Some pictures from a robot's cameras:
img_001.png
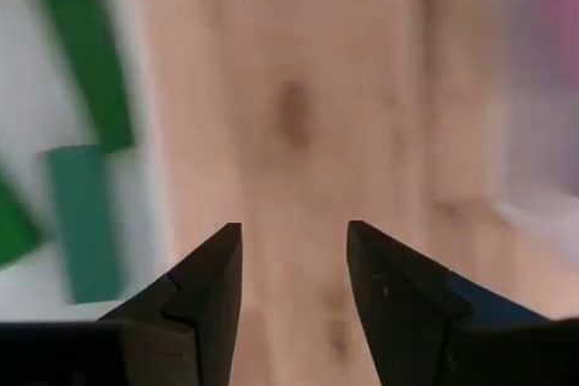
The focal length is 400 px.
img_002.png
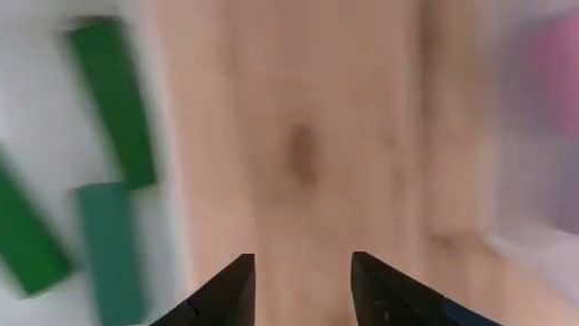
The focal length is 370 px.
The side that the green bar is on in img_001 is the left.
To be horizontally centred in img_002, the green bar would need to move right.
